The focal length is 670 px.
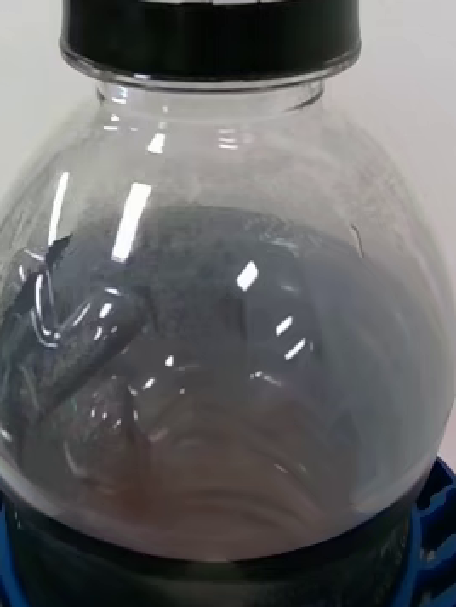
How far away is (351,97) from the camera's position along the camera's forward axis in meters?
0.264

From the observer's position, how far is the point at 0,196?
0.455 metres

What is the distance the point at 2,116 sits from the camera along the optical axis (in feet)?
1.356

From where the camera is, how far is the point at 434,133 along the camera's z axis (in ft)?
0.824

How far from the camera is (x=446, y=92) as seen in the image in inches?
9.51

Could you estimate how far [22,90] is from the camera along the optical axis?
1.274 ft

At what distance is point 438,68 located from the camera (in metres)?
0.239

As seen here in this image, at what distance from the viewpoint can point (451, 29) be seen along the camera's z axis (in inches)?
9.08
